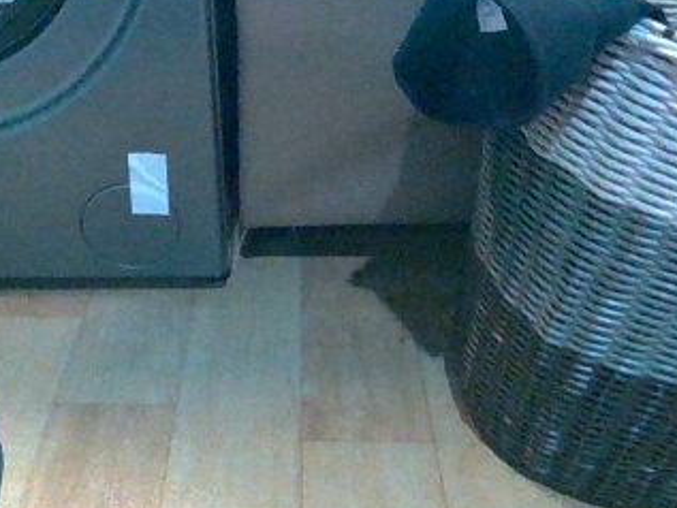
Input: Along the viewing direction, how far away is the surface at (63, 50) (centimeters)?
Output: 82.2cm.
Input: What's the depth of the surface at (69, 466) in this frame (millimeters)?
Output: 769mm.
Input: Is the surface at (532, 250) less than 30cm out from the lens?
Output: No.
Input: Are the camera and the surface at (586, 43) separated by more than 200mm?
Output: Yes.
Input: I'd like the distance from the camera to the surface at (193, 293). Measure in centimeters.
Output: 97.7cm.
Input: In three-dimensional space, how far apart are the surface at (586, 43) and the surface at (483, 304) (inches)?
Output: 11.7in.
